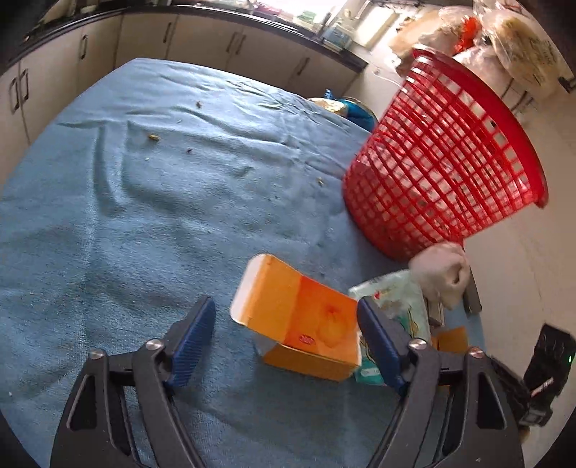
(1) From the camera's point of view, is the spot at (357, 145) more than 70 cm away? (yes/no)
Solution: no
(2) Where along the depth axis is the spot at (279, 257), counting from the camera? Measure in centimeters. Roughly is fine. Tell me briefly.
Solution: Along the camera's viewing axis, the spot at (279, 257) is 16 cm out.
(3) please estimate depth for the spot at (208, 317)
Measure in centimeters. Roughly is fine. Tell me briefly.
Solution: The distance between the lens and the spot at (208, 317) is 10 cm.
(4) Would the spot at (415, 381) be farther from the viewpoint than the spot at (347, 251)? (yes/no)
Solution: no
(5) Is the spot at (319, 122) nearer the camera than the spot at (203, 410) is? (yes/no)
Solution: no
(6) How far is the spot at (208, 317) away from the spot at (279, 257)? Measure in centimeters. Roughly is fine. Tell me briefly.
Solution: The distance from the spot at (208, 317) to the spot at (279, 257) is 7 cm.
